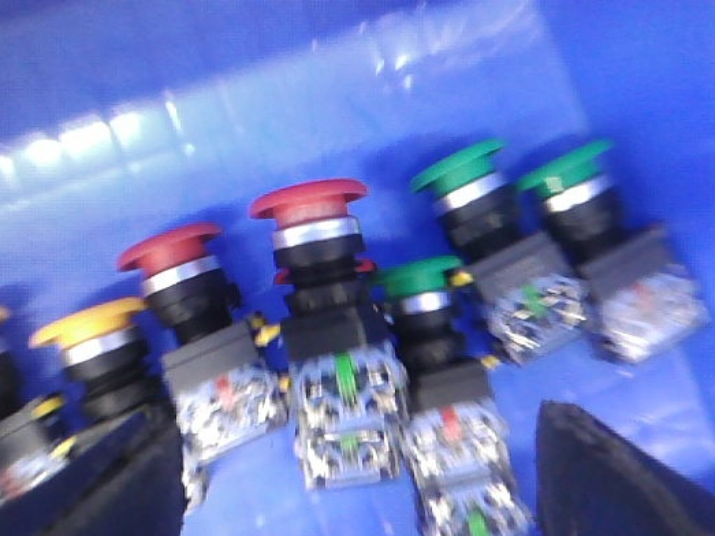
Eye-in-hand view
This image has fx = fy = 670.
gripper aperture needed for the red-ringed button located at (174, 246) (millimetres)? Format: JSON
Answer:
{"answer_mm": 12}
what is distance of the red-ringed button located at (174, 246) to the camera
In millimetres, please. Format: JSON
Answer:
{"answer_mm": 225}
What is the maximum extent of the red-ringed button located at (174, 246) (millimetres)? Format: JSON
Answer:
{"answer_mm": 37}
